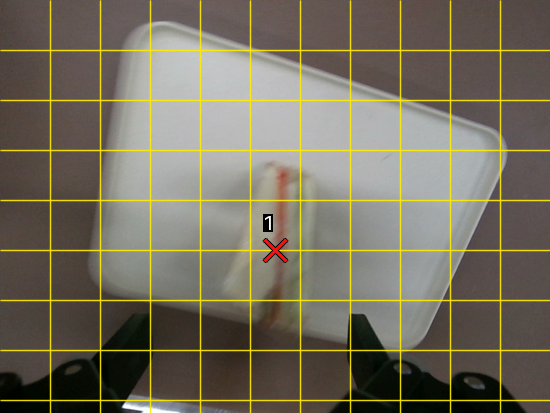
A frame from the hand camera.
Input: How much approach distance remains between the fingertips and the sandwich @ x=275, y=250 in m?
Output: 0.152 m.
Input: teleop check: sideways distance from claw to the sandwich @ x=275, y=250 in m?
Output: 0.011 m to the right.
